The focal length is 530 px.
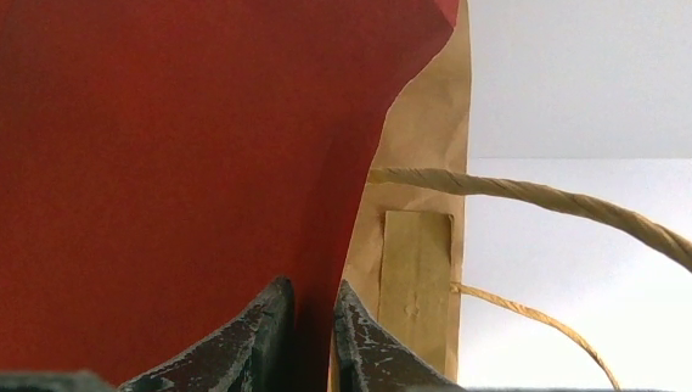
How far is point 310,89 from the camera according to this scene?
0.572 ft

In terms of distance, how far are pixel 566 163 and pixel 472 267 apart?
0.244 meters

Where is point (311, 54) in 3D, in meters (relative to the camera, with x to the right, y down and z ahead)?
(-0.012, -0.048, 0.179)

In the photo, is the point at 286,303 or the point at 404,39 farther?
the point at 404,39

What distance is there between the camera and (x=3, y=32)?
9.34 inches

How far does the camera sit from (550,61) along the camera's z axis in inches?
27.01

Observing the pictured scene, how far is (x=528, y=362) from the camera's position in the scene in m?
0.803

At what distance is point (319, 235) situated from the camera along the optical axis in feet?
0.504

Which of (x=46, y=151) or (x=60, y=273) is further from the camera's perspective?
(x=46, y=151)

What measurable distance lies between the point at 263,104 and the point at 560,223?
0.790m

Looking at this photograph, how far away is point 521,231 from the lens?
2.876ft

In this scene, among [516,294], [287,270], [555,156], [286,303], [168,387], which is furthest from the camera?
[555,156]

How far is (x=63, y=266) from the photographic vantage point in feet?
0.612

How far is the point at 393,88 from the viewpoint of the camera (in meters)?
0.163

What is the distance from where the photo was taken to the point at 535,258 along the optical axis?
33.69 inches

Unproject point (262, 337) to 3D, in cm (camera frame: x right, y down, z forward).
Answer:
(-1.5, 2.6, 9.5)

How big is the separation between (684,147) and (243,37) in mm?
869

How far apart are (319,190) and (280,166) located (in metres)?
0.017

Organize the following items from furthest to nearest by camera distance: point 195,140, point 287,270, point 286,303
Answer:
point 195,140, point 287,270, point 286,303

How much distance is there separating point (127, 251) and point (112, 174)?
0.031 m

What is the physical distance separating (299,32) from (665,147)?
84.9cm

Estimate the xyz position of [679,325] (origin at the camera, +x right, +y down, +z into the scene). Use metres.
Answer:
(0.492, 0.191, 0.772)

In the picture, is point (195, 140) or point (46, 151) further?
point (46, 151)
